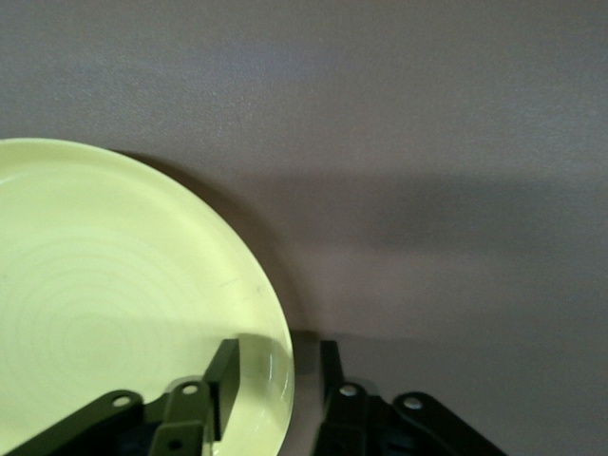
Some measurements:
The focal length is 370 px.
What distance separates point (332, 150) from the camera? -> 0.147 meters
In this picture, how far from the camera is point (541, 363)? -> 0.160 meters
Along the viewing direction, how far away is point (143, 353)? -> 0.159 meters
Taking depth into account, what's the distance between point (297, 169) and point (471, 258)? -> 0.081 meters
